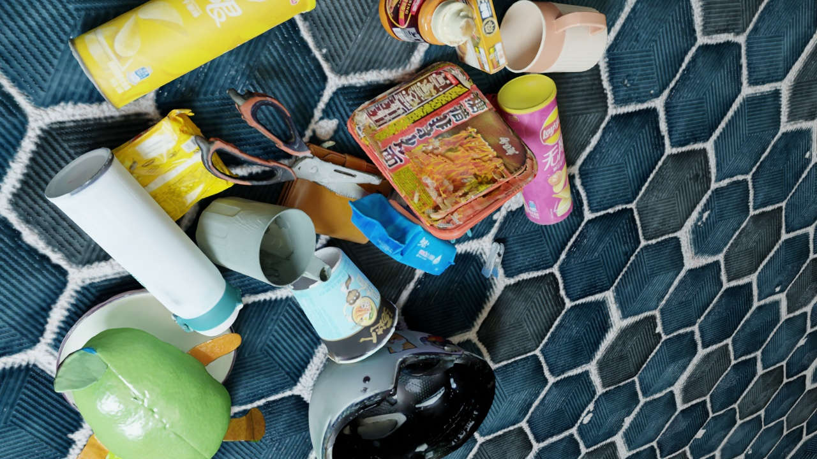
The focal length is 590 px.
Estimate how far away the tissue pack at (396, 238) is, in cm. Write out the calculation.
Endpoints: (349, 201), (446, 269)
Actual span: about 14.5 cm
Span in the image = sqrt((446 - 349)^2 + (269 - 201)^2) = 118 px
Depth = focal length * actual span / span in the image = 590 * 14.5 / 118 = 72.5 cm
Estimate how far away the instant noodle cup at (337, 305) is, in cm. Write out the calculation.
Endpoints: (314, 253), (391, 334)
Actual span: about 14.2 cm
Span in the image = sqrt((391 - 314)^2 + (334 - 253)^2) = 112 px
Depth = focal length * actual span / span in the image = 590 * 14.2 / 112 = 74.8 cm
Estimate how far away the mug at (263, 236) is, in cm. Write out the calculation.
Endpoints: (196, 239), (328, 265)
Actual span: about 15.0 cm
Span in the image = sqrt((328 - 196)^2 + (265 - 239)^2) = 135 px
Depth = focal length * actual span / span in the image = 590 * 15.0 / 135 = 65.6 cm
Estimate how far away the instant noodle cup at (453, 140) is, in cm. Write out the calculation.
Endpoints: (393, 87), (489, 215)
Actual span: about 18.7 cm
Span in the image = sqrt((489 - 393)^2 + (215 - 87)^2) = 160 px
Depth = focal length * actual span / span in the image = 590 * 18.7 / 160 = 69.0 cm
